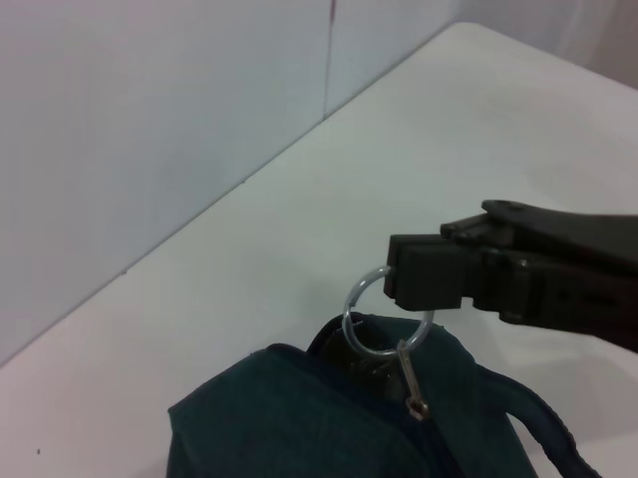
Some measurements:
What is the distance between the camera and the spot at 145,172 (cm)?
41.7 cm

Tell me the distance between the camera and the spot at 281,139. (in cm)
53.7 cm

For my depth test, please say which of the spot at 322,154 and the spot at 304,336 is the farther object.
the spot at 322,154

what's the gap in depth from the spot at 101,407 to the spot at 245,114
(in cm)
8.9 cm

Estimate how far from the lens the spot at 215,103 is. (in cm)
43.7 cm

